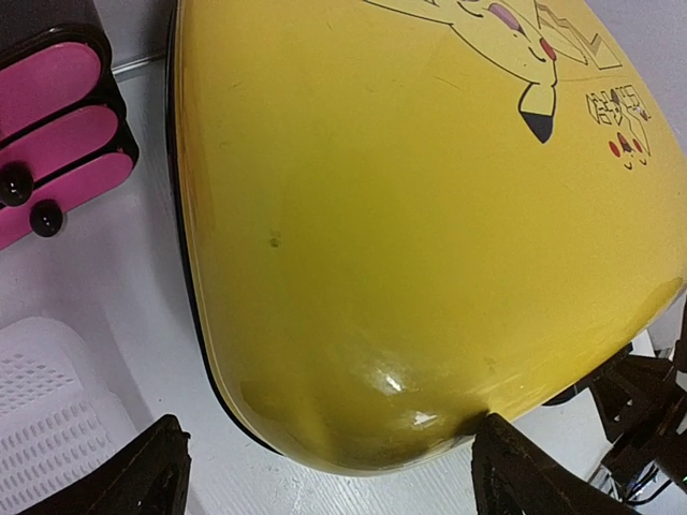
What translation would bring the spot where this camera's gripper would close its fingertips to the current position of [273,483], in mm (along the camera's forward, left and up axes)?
(169, 50, -140)

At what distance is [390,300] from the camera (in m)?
0.10

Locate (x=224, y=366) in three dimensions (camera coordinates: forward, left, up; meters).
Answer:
(0.099, 0.032, -0.033)

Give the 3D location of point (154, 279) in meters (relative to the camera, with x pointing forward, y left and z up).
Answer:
(0.286, 0.154, -0.023)

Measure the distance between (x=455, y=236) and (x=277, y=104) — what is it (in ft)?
0.22

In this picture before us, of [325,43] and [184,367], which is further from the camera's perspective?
[184,367]

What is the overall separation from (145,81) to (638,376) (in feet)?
1.74

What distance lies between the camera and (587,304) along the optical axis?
11.6 cm

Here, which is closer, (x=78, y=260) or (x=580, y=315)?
(x=580, y=315)

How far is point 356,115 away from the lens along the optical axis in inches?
4.29

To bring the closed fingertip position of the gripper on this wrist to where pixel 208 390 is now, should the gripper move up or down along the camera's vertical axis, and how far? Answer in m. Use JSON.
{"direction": "down", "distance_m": 0.060}

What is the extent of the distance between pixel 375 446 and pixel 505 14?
225 millimetres

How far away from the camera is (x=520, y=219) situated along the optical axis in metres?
0.11

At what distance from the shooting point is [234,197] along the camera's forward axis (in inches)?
3.79

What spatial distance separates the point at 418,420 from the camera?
8.9 centimetres

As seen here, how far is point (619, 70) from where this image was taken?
0.21 m

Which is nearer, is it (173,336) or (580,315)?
(580,315)

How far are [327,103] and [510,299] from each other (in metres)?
0.08

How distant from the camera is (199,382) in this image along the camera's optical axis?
27.2 centimetres

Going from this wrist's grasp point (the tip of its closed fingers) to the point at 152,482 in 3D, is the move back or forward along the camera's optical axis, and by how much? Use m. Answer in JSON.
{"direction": "back", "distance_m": 0.020}

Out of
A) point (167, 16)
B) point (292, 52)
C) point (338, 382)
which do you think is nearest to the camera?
point (338, 382)

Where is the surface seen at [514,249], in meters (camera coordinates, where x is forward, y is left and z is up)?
(0.110, -0.059, 0.001)

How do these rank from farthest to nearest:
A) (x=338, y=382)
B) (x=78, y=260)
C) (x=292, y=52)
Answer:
(x=78, y=260)
(x=292, y=52)
(x=338, y=382)

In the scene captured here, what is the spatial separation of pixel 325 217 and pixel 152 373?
0.806ft

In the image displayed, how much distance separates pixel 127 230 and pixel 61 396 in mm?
156

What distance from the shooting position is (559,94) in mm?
153

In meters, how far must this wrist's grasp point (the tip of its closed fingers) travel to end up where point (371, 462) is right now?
0.01
